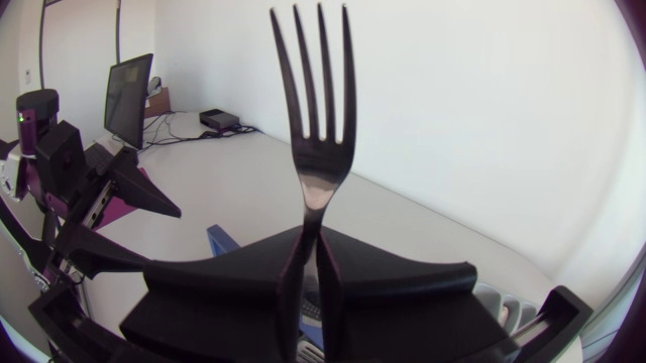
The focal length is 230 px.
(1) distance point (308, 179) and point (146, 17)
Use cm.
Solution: 288.7 centimeters
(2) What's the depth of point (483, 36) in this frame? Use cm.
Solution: 38.8 centimeters
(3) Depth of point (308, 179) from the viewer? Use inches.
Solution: 3.7 inches
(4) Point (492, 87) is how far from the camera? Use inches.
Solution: 16.9 inches
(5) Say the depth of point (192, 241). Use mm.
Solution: 474 millimeters
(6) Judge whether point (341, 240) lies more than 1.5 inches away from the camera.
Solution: Yes
